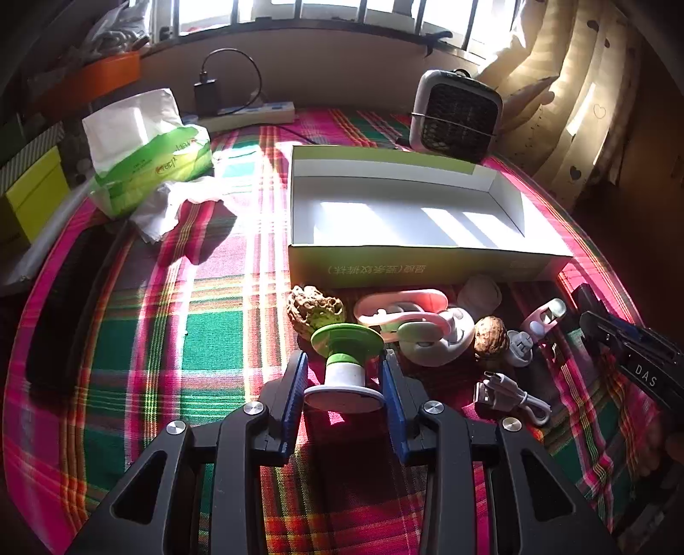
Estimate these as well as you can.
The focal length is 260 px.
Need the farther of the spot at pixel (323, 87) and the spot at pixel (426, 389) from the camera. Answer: spot at pixel (323, 87)
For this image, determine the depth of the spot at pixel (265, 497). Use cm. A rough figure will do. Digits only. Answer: 9
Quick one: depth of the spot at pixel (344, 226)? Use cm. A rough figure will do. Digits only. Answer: 20
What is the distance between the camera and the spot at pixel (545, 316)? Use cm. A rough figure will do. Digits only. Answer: 14
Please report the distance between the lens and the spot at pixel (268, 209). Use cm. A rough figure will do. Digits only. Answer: 21
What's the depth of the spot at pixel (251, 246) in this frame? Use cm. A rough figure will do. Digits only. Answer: 18
